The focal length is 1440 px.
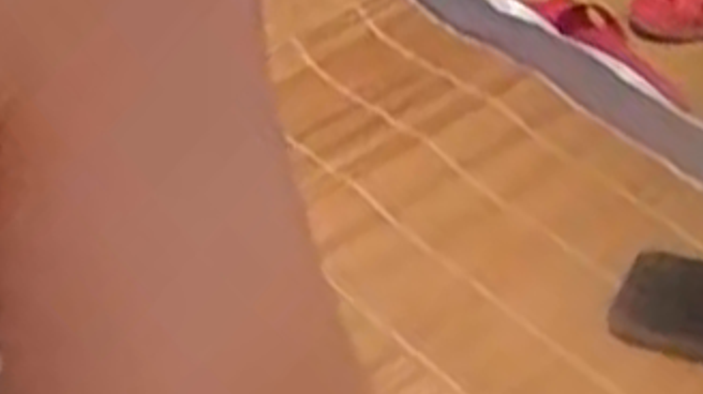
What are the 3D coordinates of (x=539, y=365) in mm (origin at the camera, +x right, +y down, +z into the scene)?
(108, 97, 822)

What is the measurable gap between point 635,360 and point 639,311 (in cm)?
3.4

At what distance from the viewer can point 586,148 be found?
962 mm

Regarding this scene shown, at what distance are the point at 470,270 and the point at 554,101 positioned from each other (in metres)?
0.169

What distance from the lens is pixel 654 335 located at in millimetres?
834

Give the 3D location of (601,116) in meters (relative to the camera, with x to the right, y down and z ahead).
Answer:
(0.172, -0.056, 0.986)

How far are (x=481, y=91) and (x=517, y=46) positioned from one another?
57 millimetres

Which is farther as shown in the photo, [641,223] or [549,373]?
[641,223]

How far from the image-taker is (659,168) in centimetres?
93.1

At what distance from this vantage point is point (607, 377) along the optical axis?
817 millimetres

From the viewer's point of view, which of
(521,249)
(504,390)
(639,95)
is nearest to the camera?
(504,390)

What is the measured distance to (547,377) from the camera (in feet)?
2.666

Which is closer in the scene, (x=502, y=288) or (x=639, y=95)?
(x=502, y=288)

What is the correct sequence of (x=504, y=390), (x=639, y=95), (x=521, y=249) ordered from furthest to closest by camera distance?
(x=639, y=95) → (x=521, y=249) → (x=504, y=390)

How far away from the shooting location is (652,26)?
1787 mm

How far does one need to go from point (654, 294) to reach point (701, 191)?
99 millimetres

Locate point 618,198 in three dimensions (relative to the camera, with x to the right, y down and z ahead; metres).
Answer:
(0.175, 0.001, 0.934)

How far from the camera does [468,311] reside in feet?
2.798

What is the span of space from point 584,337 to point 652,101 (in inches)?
8.93

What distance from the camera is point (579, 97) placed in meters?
0.999

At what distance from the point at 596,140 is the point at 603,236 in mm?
87

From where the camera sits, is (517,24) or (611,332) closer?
(611,332)

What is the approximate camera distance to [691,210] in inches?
35.63
